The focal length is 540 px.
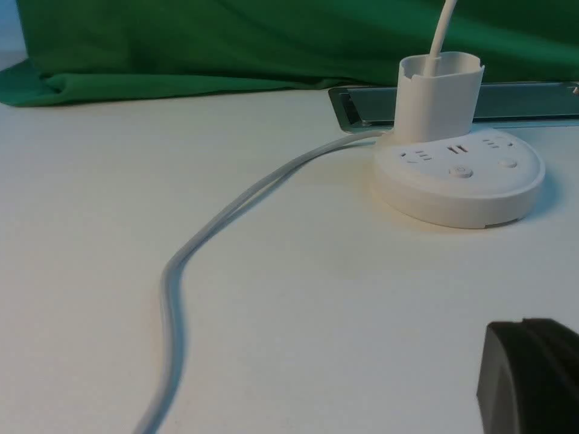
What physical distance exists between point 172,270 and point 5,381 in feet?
0.34

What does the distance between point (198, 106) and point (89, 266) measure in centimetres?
24.6

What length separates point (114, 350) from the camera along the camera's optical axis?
0.915 feet

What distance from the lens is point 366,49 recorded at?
0.56 meters

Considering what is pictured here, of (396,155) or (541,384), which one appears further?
(396,155)

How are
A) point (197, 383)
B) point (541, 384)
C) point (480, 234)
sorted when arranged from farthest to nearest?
point (480, 234), point (197, 383), point (541, 384)

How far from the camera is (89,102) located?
541mm

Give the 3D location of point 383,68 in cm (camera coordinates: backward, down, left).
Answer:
(-57.2, -15.7, -10.0)

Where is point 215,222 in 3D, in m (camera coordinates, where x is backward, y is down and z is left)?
(-0.373, 0.004, 0.050)

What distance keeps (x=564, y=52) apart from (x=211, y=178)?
40.6 cm

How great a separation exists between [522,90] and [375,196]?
0.26 meters

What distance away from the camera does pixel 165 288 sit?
31.7 cm

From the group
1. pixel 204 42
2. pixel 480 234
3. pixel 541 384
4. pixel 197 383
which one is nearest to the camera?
pixel 541 384

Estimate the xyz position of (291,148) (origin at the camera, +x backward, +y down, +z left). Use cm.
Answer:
(-46.4, -5.8, -0.2)

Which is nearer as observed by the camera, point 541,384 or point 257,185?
point 541,384

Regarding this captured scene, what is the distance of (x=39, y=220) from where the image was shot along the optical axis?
0.38m

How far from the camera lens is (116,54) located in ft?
1.79

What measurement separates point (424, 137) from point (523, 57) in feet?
0.77

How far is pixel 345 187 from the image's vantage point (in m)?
0.41

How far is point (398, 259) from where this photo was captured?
13.33 inches

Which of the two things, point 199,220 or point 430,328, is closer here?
point 430,328

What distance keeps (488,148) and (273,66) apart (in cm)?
25.7

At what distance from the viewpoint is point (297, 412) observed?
24.7cm
